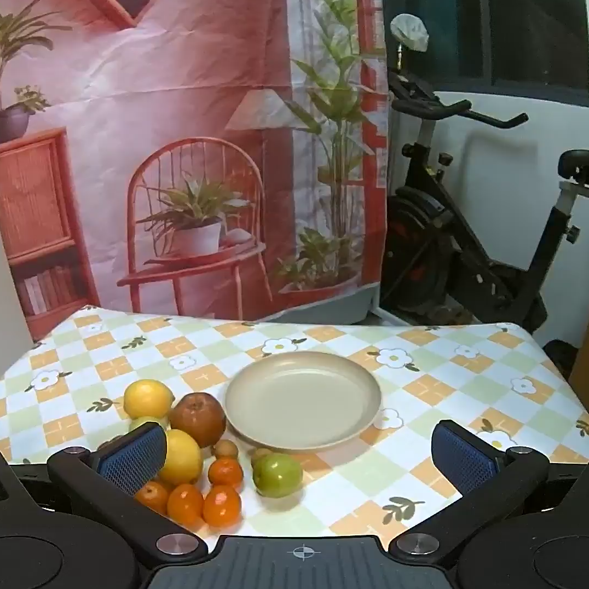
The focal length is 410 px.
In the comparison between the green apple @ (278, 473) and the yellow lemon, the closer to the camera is the green apple.
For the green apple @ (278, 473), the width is 5.0 cm.
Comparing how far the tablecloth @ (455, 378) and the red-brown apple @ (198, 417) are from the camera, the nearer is the red-brown apple.
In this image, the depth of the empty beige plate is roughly 52.4 cm.
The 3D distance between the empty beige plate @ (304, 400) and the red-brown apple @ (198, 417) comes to 14.7 cm.
